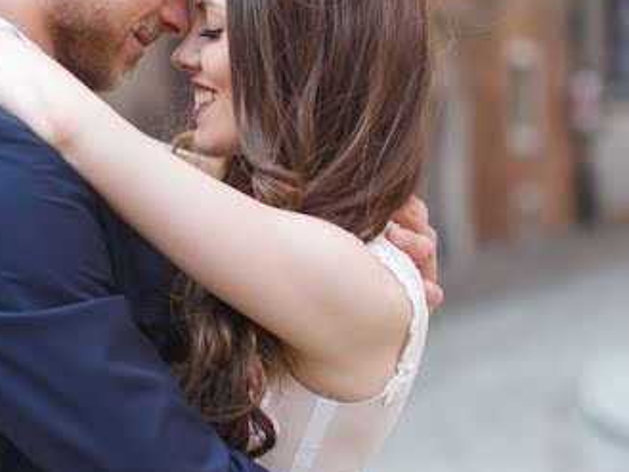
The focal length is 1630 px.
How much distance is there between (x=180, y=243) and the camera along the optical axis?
5.95 feet

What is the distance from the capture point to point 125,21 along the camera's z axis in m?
2.11

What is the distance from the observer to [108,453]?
5.40ft

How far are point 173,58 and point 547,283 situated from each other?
51.1 ft

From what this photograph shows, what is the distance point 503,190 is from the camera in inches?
856

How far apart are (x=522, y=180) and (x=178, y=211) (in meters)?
20.7

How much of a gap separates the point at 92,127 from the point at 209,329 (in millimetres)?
283

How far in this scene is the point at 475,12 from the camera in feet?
67.8

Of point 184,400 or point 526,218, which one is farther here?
point 526,218

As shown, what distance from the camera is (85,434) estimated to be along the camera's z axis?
5.39 feet

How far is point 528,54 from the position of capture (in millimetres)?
22584

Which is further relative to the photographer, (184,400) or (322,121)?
(322,121)

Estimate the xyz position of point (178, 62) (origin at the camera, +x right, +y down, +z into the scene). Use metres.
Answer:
(-0.19, -0.24, 2.25)

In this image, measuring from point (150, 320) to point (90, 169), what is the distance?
26 cm

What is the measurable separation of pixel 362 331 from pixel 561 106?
21.9m

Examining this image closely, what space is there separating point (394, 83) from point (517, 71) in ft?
67.6

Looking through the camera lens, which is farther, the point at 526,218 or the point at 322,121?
the point at 526,218

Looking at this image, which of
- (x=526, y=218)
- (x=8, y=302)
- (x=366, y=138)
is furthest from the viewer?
(x=526, y=218)

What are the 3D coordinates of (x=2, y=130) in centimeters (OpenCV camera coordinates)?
(-33, -11, 171)

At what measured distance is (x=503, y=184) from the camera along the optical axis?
21.7 m

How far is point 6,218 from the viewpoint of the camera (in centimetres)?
165

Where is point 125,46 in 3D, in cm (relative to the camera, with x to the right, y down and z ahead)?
(-25, -25, 216)

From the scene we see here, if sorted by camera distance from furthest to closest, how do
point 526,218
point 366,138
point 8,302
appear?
point 526,218 → point 366,138 → point 8,302
